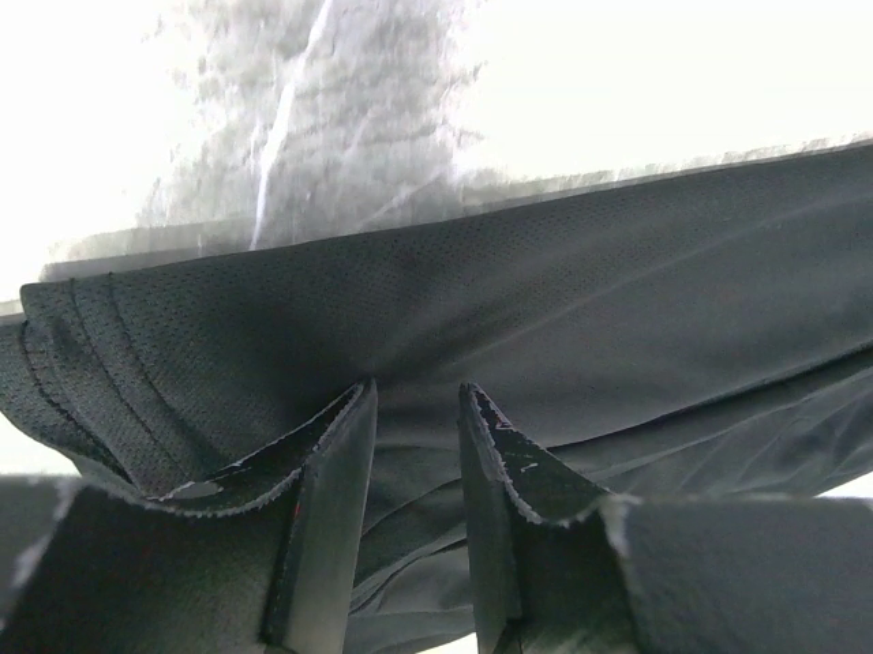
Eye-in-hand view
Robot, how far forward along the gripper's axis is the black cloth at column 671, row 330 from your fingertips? Close to 34 mm.
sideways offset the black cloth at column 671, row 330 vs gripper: Roughly 86 mm right for the black cloth at column 671, row 330.
